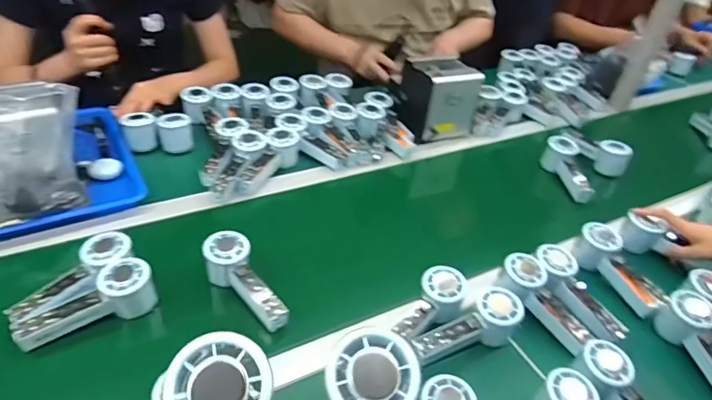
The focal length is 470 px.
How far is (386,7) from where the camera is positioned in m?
1.251

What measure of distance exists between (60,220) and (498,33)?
1615 millimetres

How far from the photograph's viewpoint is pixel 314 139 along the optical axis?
2.972 feet

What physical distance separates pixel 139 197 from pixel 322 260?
16.36 inches

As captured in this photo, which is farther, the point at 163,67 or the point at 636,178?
the point at 636,178

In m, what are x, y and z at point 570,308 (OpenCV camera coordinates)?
(0.300, 0.152, 0.649)

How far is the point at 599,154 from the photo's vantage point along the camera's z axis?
39.71 inches

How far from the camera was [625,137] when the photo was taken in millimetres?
1437

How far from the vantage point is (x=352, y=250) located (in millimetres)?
1059

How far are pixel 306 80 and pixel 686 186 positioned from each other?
106.0 cm

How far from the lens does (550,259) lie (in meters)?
0.672

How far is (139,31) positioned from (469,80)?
0.739 metres

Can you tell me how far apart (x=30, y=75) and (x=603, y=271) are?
1119 mm

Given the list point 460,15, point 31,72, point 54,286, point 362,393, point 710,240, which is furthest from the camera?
point 460,15

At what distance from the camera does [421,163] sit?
1.079 m

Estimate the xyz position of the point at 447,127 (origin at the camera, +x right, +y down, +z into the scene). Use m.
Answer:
(0.198, -0.158, 1.011)

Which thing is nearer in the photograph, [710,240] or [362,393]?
[362,393]

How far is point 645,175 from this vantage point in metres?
1.395

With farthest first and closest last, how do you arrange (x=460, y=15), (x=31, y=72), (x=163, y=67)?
1. (x=460, y=15)
2. (x=163, y=67)
3. (x=31, y=72)

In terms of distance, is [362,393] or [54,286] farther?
[54,286]

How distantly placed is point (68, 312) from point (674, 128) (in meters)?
1.458

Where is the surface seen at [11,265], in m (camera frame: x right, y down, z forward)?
(-0.527, 0.100, 0.715)

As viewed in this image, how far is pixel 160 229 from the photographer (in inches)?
30.14
